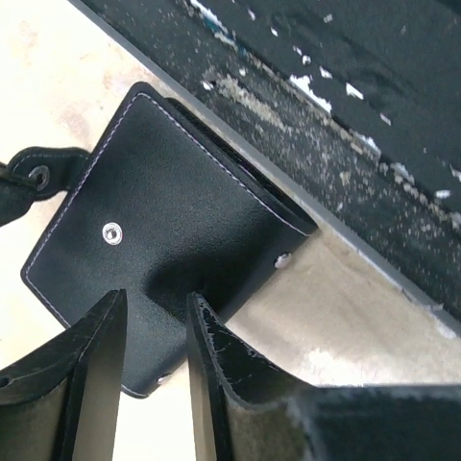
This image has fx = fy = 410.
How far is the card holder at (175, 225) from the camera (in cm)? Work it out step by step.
Actual size ≈ 7.7 cm
Opposite edges: (78, 182), (230, 315)
Size in pixels = √((230 - 78)² + (315 - 182)²) = 202 px
Depth = focal length · actual size / size in pixels = 410 · 7.7 / 202 = 15.6 cm
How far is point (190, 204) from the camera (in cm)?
14.4
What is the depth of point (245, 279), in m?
0.141
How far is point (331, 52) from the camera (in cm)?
12.5
